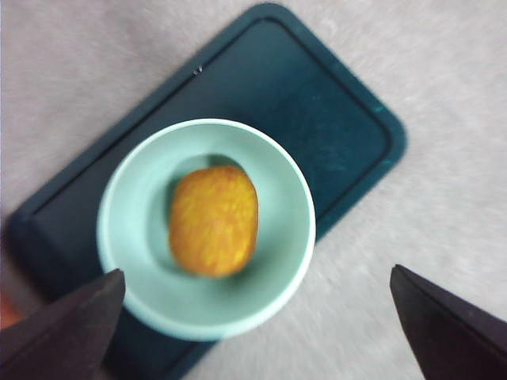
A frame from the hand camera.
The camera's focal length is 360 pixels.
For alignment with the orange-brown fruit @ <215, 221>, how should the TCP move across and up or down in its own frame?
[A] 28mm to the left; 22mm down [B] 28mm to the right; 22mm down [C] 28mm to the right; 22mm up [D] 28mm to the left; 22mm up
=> [A] 28mm to the left; 22mm down
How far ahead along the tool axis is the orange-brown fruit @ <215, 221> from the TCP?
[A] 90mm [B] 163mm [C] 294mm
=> [A] 90mm
